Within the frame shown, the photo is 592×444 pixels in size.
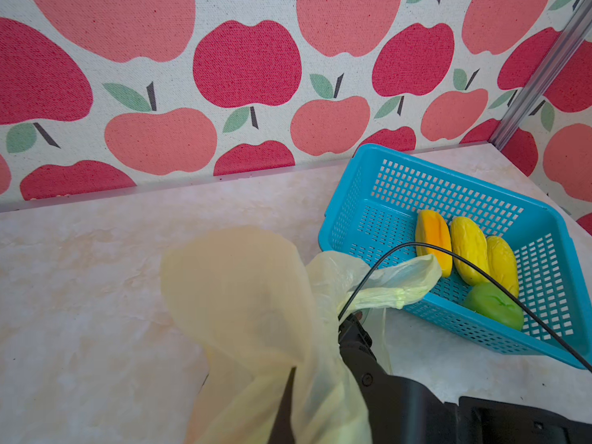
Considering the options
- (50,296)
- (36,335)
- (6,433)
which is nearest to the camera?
(6,433)

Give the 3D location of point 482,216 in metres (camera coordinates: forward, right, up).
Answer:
(0.481, 0.345, 0.009)

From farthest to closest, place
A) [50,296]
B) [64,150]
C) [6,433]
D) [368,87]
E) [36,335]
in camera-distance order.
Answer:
1. [368,87]
2. [64,150]
3. [50,296]
4. [36,335]
5. [6,433]

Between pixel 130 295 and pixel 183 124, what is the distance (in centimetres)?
28.8

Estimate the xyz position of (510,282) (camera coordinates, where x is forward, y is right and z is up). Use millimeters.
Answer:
(414, 345, -91)

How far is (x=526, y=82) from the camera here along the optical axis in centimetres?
65.6

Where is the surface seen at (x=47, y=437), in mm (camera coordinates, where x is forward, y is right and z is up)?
(306, -273, -223)

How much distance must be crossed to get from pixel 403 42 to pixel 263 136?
32.2 centimetres

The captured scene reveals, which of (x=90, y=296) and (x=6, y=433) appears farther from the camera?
(x=90, y=296)

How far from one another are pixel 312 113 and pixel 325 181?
0.134 m

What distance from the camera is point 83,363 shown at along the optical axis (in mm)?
351

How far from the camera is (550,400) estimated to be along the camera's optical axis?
0.356m

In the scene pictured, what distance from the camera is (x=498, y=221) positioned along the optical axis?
18.60 inches

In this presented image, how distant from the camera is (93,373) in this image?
0.344m

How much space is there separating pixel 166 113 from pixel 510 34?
71.4 cm

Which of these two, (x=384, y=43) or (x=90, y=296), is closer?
(x=90, y=296)

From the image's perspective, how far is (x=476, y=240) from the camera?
0.442 metres

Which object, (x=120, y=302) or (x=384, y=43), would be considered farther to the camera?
(x=384, y=43)

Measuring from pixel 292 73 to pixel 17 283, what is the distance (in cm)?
53.2

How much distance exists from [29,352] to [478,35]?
2.957 feet

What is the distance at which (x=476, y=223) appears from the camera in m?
0.491

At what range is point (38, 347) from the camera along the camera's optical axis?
1.174ft

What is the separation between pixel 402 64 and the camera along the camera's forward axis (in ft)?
1.769
